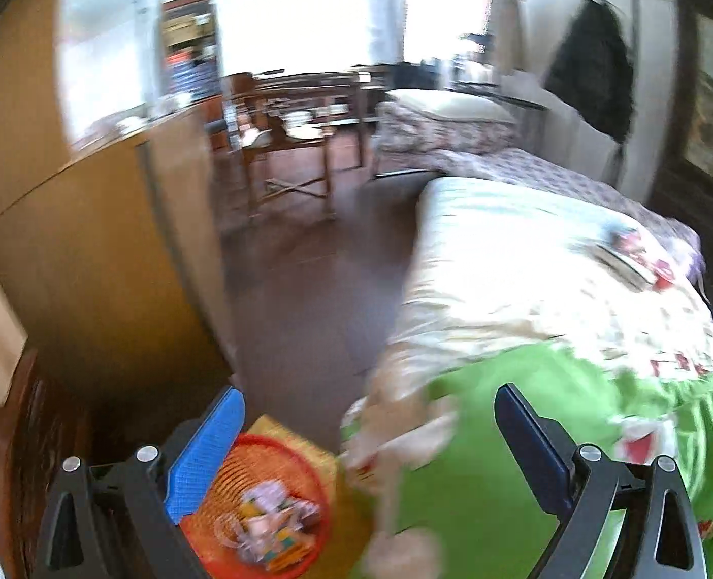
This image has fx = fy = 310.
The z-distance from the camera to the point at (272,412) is 76.5 cm.
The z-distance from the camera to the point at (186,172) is 67.9 cm.
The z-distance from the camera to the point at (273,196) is 171.7 cm.
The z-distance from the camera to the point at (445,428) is 16.8 cm.
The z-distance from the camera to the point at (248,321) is 103.7 cm.
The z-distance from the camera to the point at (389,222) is 152.5 cm.
